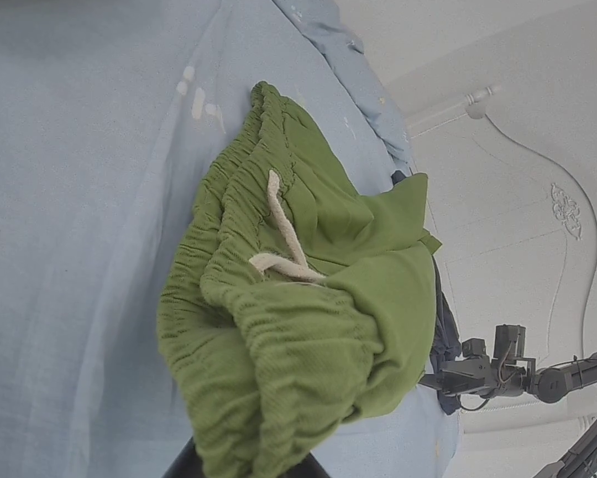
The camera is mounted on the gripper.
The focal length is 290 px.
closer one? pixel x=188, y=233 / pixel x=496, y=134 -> pixel x=188, y=233
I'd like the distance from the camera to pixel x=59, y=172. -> ~0.085m
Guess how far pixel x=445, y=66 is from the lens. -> ~1.557m
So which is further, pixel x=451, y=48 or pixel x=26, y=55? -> pixel x=451, y=48
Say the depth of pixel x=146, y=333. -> ~0.096m
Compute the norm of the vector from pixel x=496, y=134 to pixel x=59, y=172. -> ~1.497m
